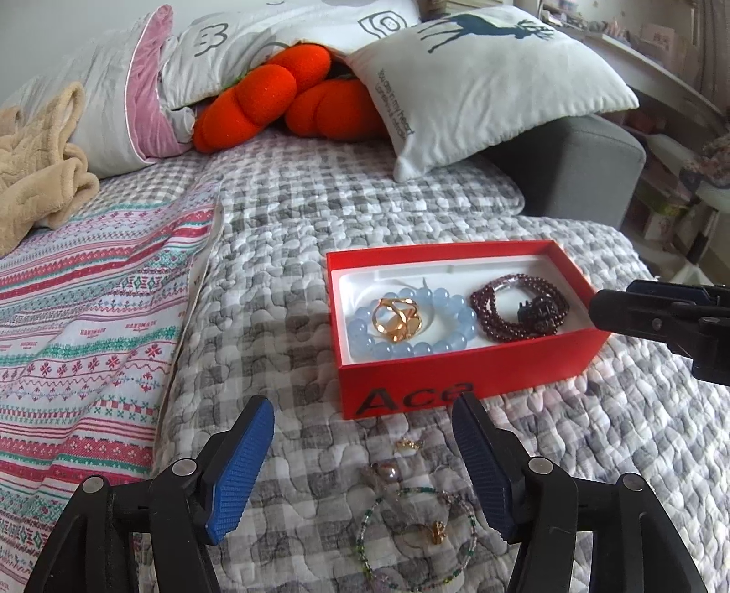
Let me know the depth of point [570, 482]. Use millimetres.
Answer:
About 61 mm from the camera.
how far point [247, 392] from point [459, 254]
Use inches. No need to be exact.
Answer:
Straight line: 7 in.
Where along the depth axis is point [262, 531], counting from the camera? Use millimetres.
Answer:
Point [262, 531] sits about 145 mm away.
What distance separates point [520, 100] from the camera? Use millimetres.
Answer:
The camera is 356 mm from point [520, 100].
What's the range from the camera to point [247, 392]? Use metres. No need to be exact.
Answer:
It's about 0.21 m away.
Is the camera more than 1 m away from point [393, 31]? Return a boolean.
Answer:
False
